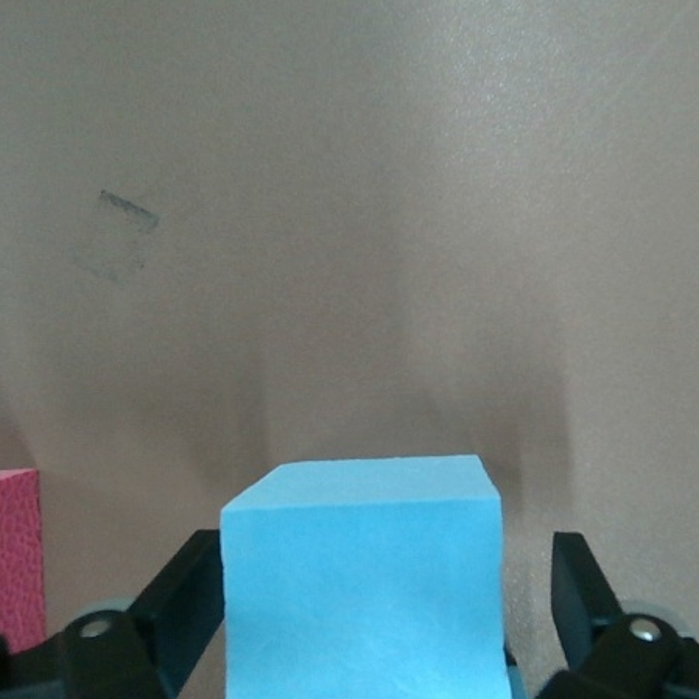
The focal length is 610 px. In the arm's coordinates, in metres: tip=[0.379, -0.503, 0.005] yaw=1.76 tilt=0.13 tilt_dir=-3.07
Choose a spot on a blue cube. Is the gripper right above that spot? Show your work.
Blue cube: at (363, 579)
Going straight down, the gripper lands at: (388, 571)
Offset right in the image ≈ -0.002 m
Offset up in the image ≈ 0.015 m
Image right, in the arm's axes = (cos(yaw), sin(yaw)) = (cos(1.76), sin(1.76)) = (-0.188, 0.982)
Image up, in the arm's axes = (-sin(yaw), cos(yaw)) = (-0.982, -0.188)
Move = offset right * image right + offset up * image up = -0.002 * (-0.188, 0.982) + 0.015 * (-0.982, -0.188) = (-0.014, -0.005) m
Target = tip + move = (0.379, -0.503) + (-0.014, -0.005) = (0.365, -0.508) m
Distance to move = sqrt((-0.014)^2 + (-0.005)^2) = 0.015 m
Lined up (within 0.02 m)? 0.015 < 0.02, so yes
